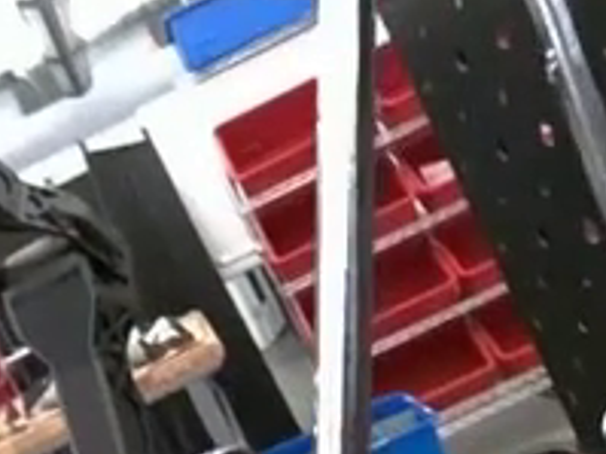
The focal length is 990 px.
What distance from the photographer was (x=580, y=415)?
293 mm

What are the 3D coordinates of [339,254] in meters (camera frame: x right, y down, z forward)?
(0.003, 0.003, 0.095)

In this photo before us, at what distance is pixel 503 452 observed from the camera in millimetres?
3501

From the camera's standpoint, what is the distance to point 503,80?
248 millimetres

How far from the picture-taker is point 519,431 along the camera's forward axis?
353.0cm

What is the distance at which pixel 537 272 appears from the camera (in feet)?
0.919

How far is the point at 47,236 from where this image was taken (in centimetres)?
60.6

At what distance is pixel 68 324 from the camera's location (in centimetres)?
60.9

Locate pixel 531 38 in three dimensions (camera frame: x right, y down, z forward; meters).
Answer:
(0.050, -0.041, 0.228)

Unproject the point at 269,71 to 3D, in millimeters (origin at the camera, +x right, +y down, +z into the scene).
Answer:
(-128, -542, 3566)

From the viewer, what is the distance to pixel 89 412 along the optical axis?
600 millimetres

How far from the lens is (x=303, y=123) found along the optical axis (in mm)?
3548
